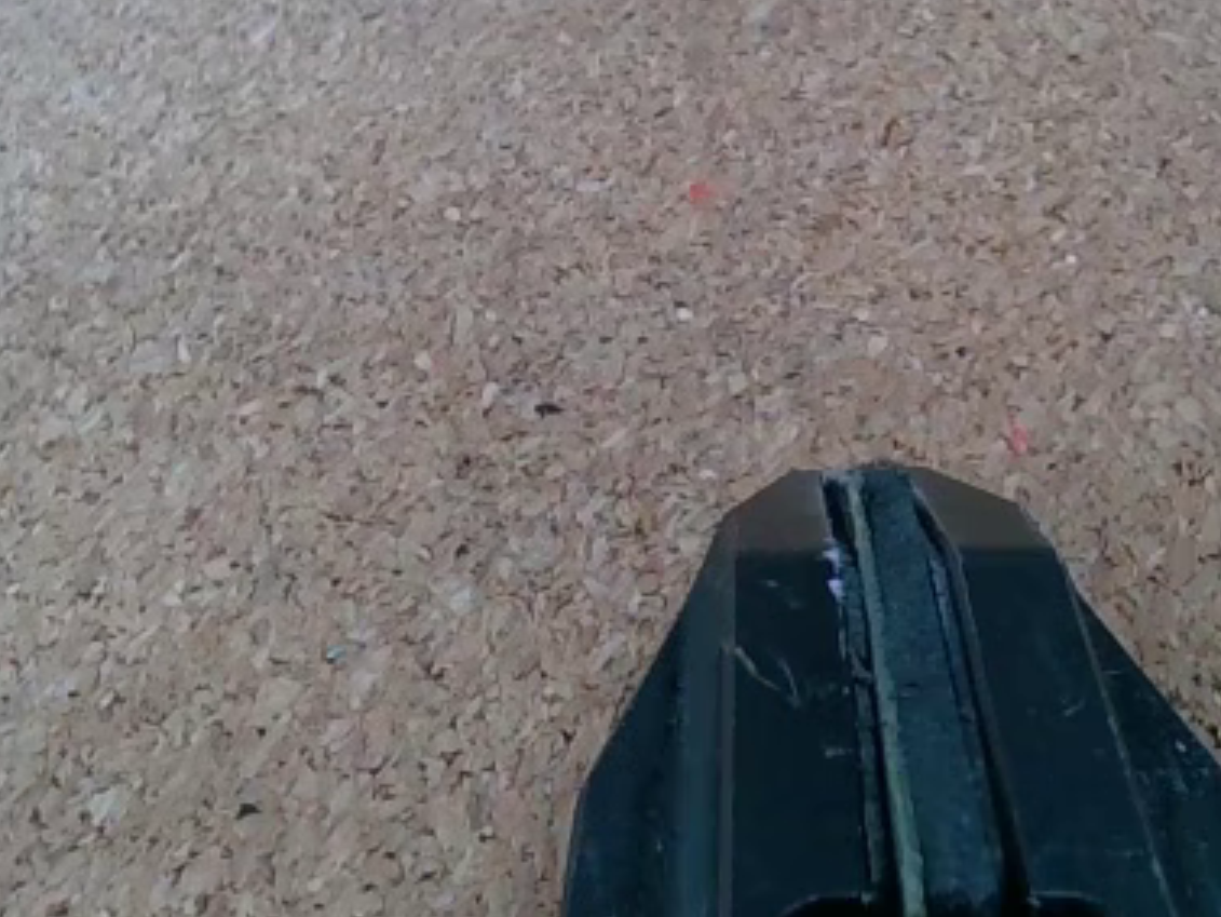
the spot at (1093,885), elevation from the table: 3 centimetres
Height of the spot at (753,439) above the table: 0 centimetres
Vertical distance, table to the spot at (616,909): 3 centimetres
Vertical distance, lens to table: 10 centimetres
